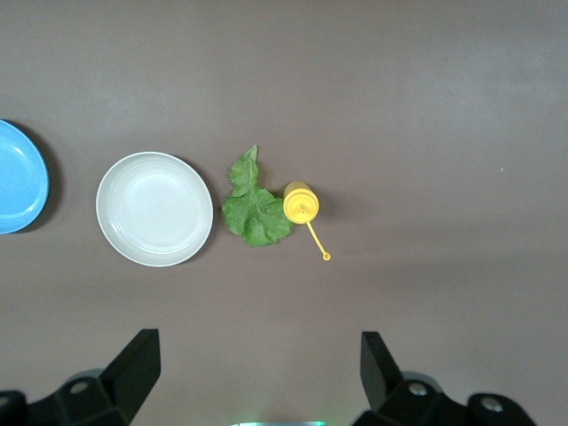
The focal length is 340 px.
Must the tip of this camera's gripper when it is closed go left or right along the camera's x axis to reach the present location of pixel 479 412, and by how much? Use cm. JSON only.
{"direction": "right", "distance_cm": 6.4}

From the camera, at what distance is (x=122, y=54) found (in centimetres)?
55.6

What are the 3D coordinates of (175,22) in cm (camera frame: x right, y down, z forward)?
(-17.8, -30.8, 54.6)

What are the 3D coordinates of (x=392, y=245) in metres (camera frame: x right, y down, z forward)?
(0.190, 0.055, 0.612)

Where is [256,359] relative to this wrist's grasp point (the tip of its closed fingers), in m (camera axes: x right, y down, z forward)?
(-0.045, 0.219, 0.493)

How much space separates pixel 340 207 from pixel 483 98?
29.5cm

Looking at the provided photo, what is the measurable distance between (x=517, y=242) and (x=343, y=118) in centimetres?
38.4

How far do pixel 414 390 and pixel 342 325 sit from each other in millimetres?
564

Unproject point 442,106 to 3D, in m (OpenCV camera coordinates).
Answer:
(0.259, -0.180, 0.566)

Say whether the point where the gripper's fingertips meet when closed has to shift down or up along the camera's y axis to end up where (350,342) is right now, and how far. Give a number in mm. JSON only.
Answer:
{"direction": "down", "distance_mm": 182}

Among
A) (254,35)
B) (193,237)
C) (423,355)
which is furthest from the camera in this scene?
(423,355)

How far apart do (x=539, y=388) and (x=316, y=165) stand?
615mm

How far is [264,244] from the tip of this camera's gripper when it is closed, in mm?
440

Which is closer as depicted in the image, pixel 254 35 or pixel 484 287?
pixel 254 35

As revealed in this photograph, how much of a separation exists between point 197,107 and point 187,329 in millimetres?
405

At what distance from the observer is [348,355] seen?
654mm

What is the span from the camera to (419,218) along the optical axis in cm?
60.3

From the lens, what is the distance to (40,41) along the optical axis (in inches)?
21.76

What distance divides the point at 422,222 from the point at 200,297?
1.394 feet

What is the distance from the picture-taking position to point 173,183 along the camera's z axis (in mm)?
589

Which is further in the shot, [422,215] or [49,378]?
[49,378]

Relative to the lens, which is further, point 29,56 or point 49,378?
point 49,378

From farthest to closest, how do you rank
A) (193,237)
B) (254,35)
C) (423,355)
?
(423,355) > (193,237) > (254,35)

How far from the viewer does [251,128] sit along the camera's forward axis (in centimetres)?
57.7

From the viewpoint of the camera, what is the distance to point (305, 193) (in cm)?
45.6

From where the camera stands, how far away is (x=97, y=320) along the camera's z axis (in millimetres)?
645

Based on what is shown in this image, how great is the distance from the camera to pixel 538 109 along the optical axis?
1.856 ft
